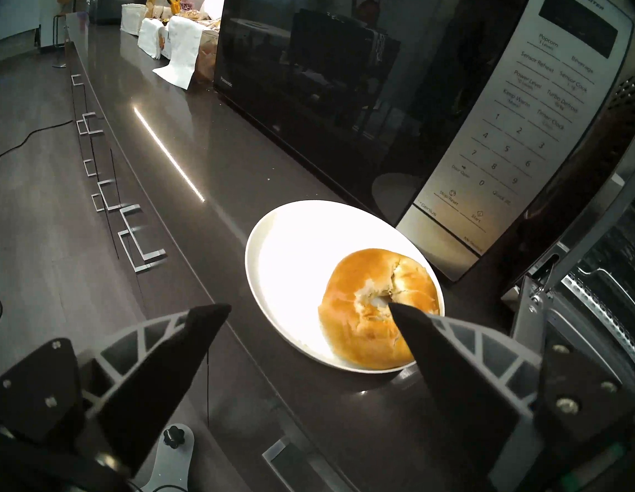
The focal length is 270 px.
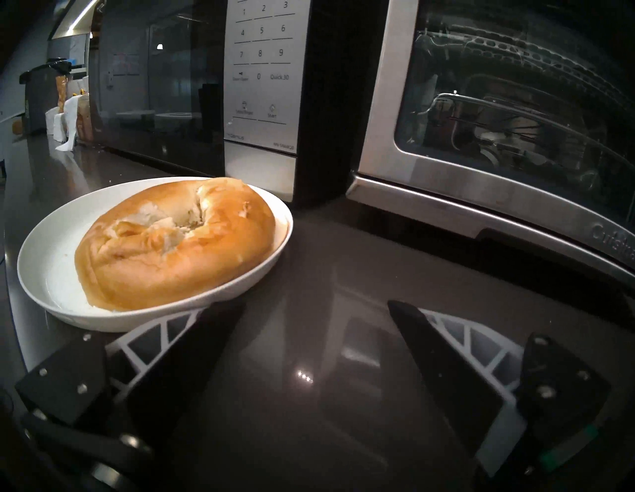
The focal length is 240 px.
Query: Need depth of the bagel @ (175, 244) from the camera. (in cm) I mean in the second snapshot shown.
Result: 11.2
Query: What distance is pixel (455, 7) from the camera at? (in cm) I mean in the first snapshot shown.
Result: 18.1
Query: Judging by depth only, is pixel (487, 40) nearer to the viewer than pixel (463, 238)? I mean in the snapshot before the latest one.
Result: Yep.
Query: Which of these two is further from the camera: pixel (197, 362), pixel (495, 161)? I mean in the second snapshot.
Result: pixel (495, 161)
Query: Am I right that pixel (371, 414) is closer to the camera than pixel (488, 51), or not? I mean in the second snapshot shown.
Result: Yep.
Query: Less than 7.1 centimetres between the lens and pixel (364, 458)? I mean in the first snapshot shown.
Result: Nope.
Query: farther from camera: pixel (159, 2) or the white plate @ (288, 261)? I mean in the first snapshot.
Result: pixel (159, 2)
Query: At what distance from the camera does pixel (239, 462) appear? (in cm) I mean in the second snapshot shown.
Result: 6.5
